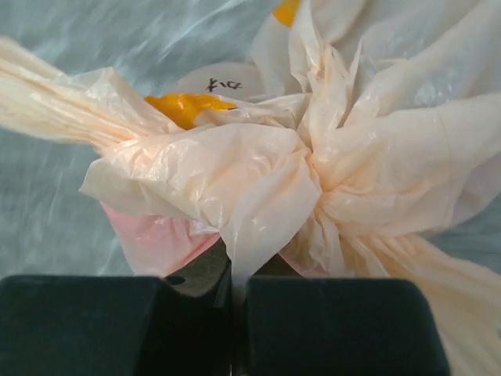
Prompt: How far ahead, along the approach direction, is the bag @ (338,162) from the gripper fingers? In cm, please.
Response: 3.4 centimeters

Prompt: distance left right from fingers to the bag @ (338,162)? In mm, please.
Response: right 49 millimeters

